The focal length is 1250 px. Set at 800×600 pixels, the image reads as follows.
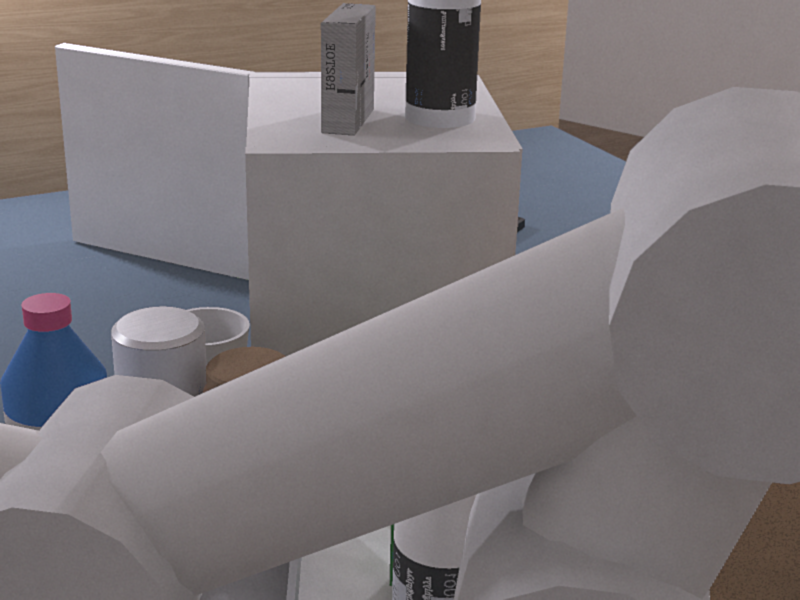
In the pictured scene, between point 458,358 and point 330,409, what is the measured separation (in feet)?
0.193

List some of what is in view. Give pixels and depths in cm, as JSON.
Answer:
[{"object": "box", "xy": [347, 68], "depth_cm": 98.3}]

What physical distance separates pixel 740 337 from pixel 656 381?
0.032 meters

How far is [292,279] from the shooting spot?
39.51 inches

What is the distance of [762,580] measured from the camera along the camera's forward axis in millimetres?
796

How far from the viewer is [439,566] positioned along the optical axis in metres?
0.698

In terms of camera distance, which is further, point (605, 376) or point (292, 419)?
point (292, 419)

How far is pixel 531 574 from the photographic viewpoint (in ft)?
1.561

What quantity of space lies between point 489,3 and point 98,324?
0.764 m

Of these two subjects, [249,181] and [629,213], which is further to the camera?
[249,181]

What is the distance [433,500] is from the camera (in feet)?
1.641

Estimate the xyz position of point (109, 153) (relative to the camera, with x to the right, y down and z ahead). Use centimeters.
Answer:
(-29.8, -15.0, 127.8)

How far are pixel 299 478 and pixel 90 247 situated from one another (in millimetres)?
895

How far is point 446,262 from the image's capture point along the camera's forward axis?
3.315 feet

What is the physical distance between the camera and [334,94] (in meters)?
0.994

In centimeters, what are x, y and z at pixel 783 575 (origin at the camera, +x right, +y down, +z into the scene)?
(24.4, 17.6, 79.4)

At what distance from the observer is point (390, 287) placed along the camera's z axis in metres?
1.015

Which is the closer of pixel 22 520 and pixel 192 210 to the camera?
pixel 22 520
